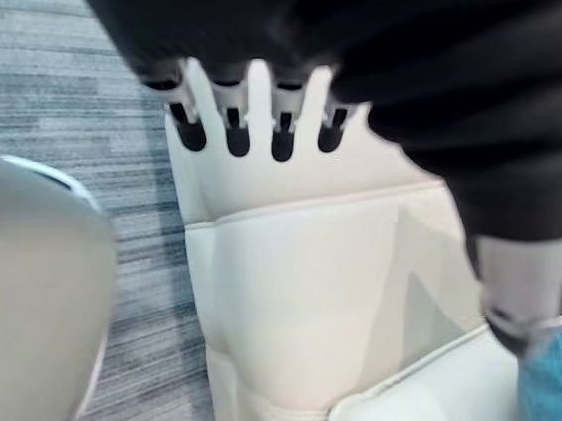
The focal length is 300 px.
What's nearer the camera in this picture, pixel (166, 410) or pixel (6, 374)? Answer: pixel (6, 374)
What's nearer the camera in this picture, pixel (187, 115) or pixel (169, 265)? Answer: pixel (187, 115)
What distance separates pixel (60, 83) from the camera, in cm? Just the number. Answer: 52.7
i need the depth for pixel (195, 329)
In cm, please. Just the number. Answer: 58.6
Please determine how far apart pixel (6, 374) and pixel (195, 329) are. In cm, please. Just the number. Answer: 48.7
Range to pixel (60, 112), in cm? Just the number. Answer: 52.3
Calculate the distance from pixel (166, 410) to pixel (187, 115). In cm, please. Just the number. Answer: 61.4
